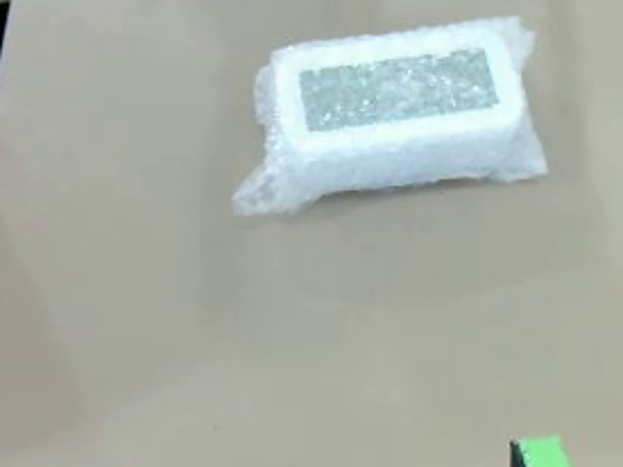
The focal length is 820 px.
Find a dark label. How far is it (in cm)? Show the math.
Pixel: (399, 114)
Opposite edges: (304, 101), (491, 76)
Apparent size = √((491 - 304)² + (101 - 76)²) = 189 px
Real size ≈ 10.8 cm
Depth = focal length × real size / apparent size = 820 × 10.8 / 189 = 46.9 cm
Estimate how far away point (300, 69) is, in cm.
46.2
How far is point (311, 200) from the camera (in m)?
0.49
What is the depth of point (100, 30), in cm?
55.9
